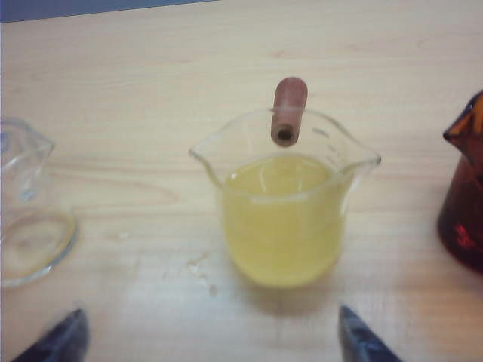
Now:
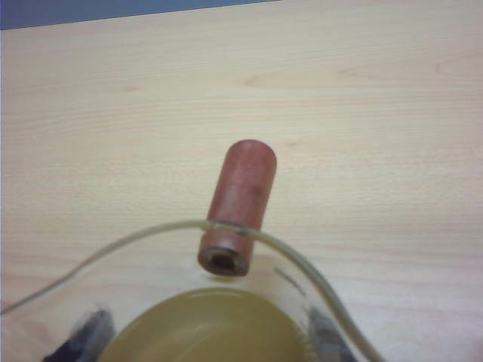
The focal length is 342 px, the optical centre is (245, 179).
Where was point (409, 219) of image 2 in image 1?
[390, 134]
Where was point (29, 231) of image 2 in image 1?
[139, 147]
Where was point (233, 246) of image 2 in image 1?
[290, 121]
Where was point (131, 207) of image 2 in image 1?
[205, 133]
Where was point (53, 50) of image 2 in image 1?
[110, 32]
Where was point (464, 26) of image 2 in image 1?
[444, 13]
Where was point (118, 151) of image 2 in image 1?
[186, 101]
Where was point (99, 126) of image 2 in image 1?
[167, 86]
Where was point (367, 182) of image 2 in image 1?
[365, 115]
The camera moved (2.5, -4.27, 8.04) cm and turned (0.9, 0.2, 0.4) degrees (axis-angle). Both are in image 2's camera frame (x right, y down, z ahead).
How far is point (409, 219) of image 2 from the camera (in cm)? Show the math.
Same point in image 1: (390, 134)
Lens distortion: small
Without the rotation = (390, 134) rotated by (-0.9, -0.2, -0.4) degrees = (388, 139)
Parallax in y = 139 - 219 = -80 px
Pixels from centre = 139 - 179 = -40 px
Depth = (focal length · move down - pixels from centre · move ahead) / parallax = (342 · (-4.27) - (-40) · 8.04) / (-80) = (-1460.34 - (-321.6)) / (-80) = -1138.74 / (-80) = 14.2 cm
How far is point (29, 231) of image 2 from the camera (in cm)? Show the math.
Same point in image 1: (139, 147)
Lens distortion: small
Without the rotation = (139, 147) rotated by (-0.9, -0.2, -0.4) degrees = (138, 153)
Parallax in x = 138 - 29 = 109 px
Pixels from centre = 138 - 245 = -107 px
Depth = (focal length · move right - pixels from centre · move ahead) / parallax = (342 · 2.5 - (-107) · 8.04) / 109 = (855 - (-860.28)) / 109 = 1715.28 / 109 = 15.7 cm
